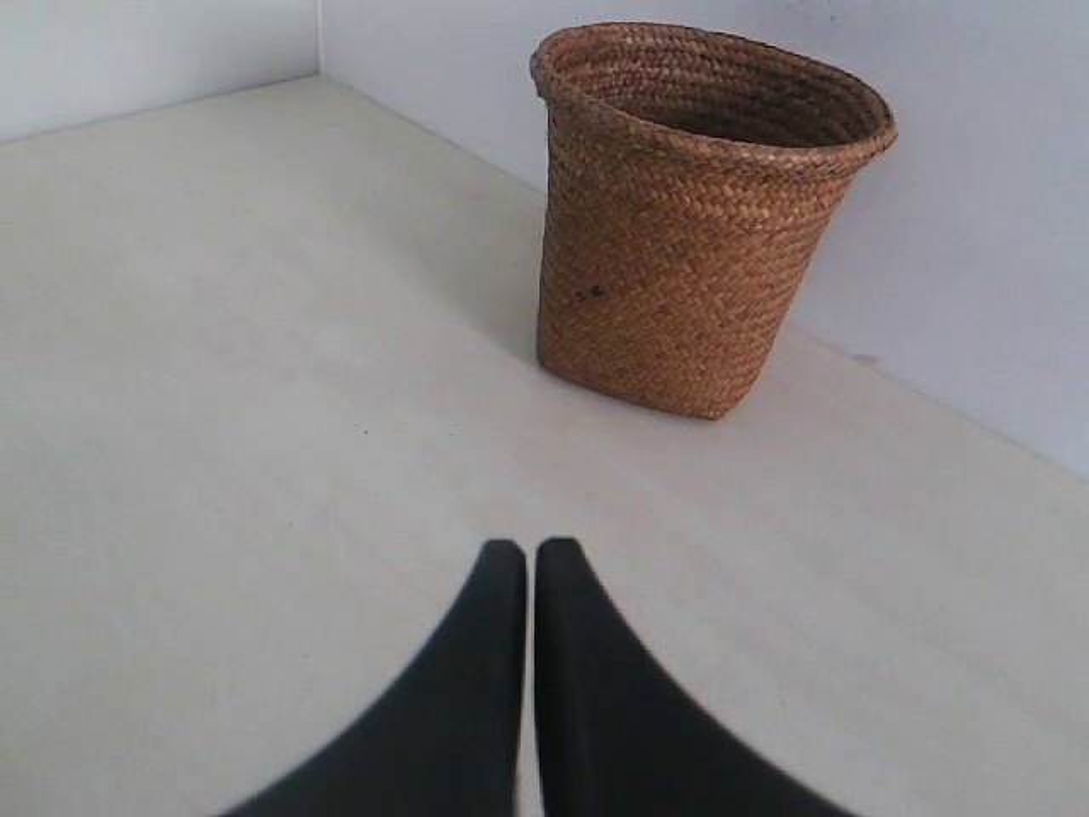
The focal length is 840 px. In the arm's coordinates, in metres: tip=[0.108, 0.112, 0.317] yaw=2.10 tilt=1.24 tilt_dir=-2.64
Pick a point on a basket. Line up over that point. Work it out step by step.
Basket: at (698, 223)
Going straight down, the gripper lands: below the picture
Gap right in the picture ≈ 0.118 m
Gap up in the picture ≈ 0.405 m
Picture right, in the arm's axes = (cos(yaw), sin(yaw)) = (cos(2.10), sin(2.10)) = (-0.505, 0.863)
Picture up, in the arm's axes = (-sin(yaw), cos(yaw)) = (-0.863, -0.505)
Move = gap right · picture right + gap up · picture up = 0.118 · (-0.505, 0.863) + 0.405 · (-0.863, -0.505) = (-0.409, -0.103) m
Target = tip + move = (0.108, 0.112) + (-0.409, -0.103) = (-0.301, 0.009) m
Length of the move = √((-0.409)² + (-0.103)²) = 0.422 m
Lined up before moving (within 0.02 m)? 0.422 ≥ 0.02, so no
